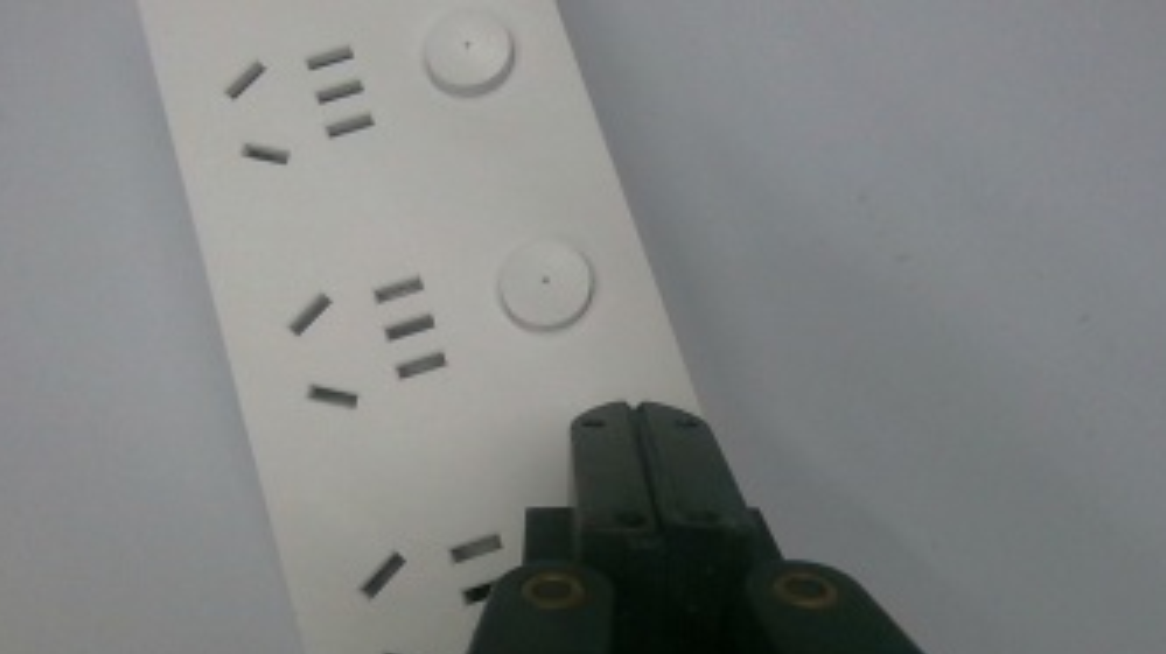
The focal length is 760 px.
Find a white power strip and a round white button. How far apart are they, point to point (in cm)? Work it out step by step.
White power strip: at (442, 316), depth ≈ 11.7 cm
Round white button: at (544, 285), depth ≈ 11.6 cm
Gap across the image ≈ 1.6 cm
Depth gap = 11.7 - 11.6 = 0.1 cm
Distance = √(gap across the image² + depth gap²) = √(1.6² + 0.1²) = 1.6 cm
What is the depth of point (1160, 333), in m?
0.15
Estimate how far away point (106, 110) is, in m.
0.16
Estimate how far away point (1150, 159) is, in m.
0.15
